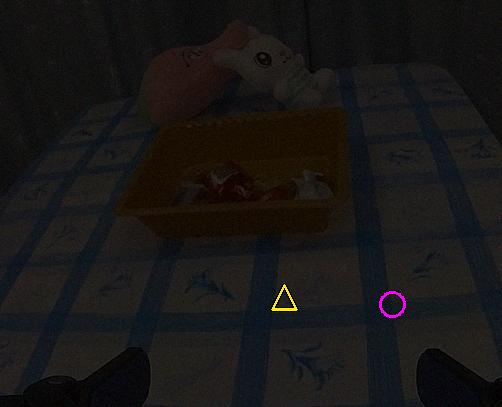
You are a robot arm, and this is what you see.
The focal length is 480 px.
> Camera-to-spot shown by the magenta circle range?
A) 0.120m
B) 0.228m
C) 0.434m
C
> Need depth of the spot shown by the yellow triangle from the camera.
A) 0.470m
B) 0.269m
A
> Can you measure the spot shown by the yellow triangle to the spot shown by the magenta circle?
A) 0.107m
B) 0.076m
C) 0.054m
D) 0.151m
A
